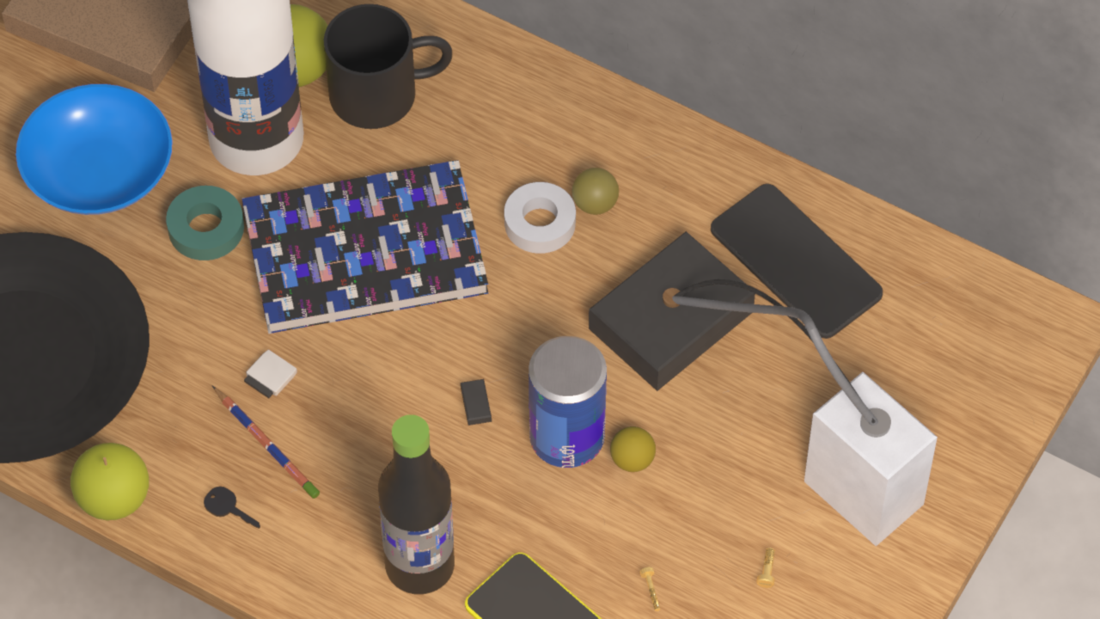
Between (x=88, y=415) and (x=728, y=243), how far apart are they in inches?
23.38

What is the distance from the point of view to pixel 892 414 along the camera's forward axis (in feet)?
9.306

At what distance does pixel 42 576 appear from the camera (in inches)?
144.12

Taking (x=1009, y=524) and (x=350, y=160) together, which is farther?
(x=1009, y=524)

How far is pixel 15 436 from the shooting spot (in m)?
2.955

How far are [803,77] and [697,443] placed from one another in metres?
0.596

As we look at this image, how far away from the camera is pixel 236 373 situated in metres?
3.000

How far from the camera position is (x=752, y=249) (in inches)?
120.40

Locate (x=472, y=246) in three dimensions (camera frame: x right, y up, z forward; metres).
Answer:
(-0.070, 0.057, 3.050)

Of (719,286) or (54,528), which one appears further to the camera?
(54,528)

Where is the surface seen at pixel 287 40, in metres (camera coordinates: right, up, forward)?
(-0.231, 0.236, 2.978)

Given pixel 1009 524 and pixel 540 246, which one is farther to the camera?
pixel 1009 524

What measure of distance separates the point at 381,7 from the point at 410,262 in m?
0.245

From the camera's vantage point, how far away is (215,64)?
2.971 meters

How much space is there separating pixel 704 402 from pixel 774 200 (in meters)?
0.219

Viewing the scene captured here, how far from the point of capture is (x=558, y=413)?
2864mm

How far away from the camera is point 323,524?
2921 millimetres

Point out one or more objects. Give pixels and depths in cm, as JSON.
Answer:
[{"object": "phone", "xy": [797, 260], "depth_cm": 305.2}, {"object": "plug", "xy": [270, 374], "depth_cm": 299.0}]
